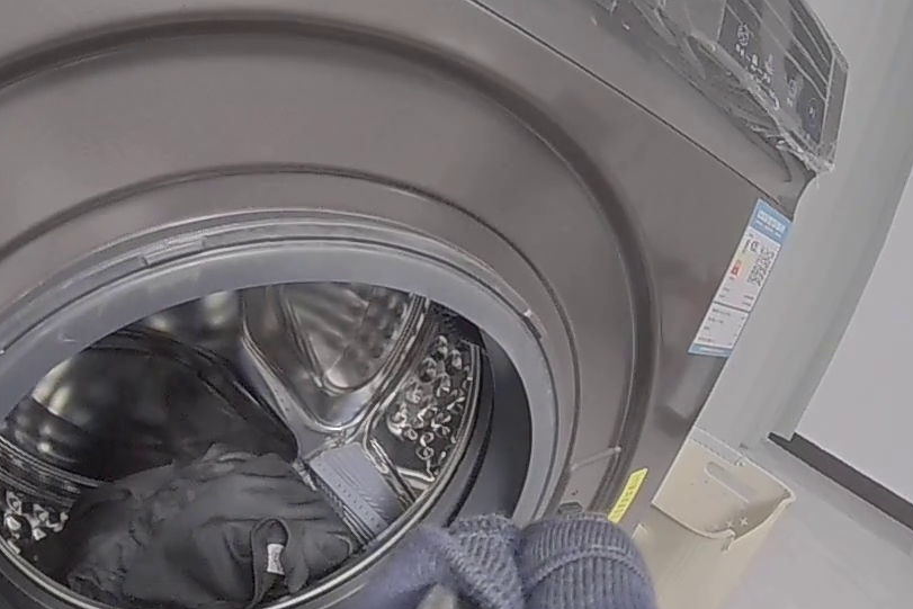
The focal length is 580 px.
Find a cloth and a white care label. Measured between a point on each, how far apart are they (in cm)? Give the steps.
Cloth: at (209, 536), depth ≈ 37.0 cm
White care label: at (764, 235), depth ≈ 37.8 cm
Offset across the image ≈ 45.2 cm
Depth offset = 37.8 - 37.0 = 0.8 cm
Straight-line distance = √(offset across the image² + depth offset²) = √(45.2² + 0.8²) = 45.2 cm
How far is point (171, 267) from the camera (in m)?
0.171
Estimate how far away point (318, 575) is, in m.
0.376
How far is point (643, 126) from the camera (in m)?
0.267
